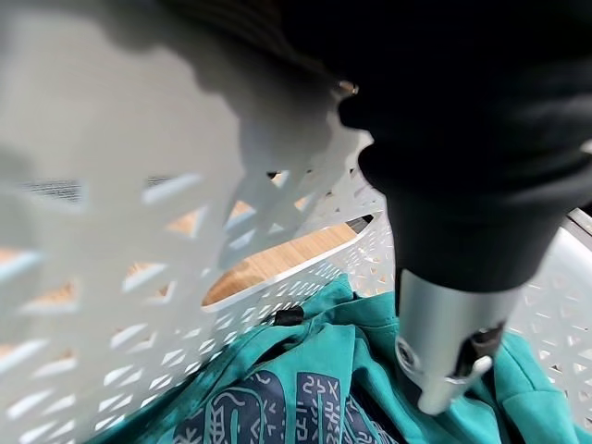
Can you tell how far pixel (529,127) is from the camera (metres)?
0.043 metres.

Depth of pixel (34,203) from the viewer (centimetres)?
3.9 centimetres.

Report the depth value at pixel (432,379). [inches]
3.5 inches.

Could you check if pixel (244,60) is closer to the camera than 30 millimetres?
No.

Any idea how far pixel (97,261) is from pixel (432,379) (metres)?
0.093 metres.

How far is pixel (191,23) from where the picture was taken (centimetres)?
3.9 centimetres.

